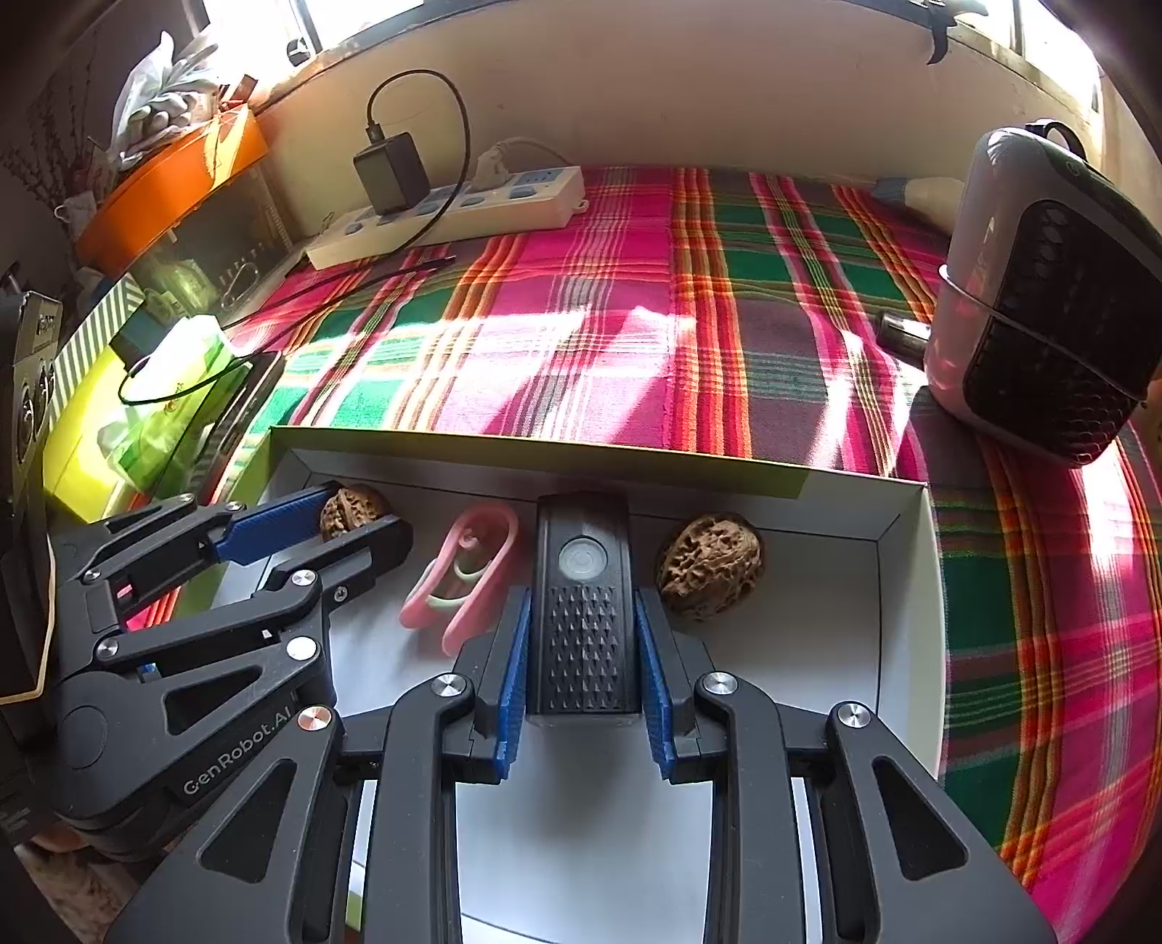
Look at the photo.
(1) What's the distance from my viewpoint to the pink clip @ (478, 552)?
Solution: 13.3 cm.
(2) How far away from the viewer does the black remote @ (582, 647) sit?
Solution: 10.4 cm.
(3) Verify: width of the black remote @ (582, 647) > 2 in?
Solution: No.
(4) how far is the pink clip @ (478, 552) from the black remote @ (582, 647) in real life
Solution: 4.7 cm.
